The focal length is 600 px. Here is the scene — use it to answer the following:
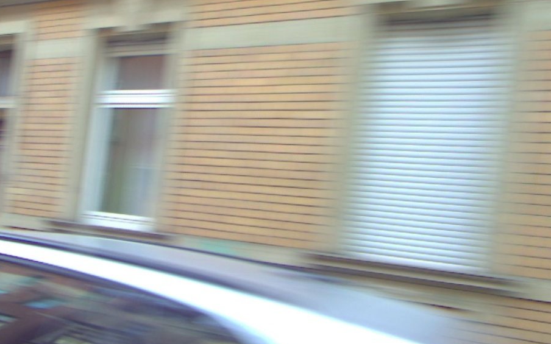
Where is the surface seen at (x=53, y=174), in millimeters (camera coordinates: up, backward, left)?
(-2, -6613, 2531)

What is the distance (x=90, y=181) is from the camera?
664cm

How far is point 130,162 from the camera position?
276 inches

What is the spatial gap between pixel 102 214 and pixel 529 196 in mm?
4424

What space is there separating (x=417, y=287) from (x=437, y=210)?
659 millimetres

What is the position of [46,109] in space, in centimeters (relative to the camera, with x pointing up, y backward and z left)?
(72, -679, 266)

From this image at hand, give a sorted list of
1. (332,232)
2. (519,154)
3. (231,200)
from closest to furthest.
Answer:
1. (519,154)
2. (332,232)
3. (231,200)

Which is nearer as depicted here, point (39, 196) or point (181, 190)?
point (181, 190)

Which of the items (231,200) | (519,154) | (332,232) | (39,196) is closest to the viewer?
(519,154)

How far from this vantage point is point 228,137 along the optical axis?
5.92 meters

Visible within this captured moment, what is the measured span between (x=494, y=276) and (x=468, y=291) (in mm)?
211

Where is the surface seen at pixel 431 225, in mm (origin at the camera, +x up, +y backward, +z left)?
(-446, -5366, -1262)

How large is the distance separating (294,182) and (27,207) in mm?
3233

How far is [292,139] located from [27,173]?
325 centimetres

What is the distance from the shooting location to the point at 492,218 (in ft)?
16.7

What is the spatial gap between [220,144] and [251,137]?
0.32 meters

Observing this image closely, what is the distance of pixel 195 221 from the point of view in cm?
590

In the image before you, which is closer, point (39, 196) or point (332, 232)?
point (332, 232)

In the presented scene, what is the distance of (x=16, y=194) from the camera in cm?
676

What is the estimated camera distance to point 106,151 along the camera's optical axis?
7.08 metres

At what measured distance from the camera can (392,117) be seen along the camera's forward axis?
5.63 metres

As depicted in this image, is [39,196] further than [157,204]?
Yes

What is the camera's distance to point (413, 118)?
5.58m
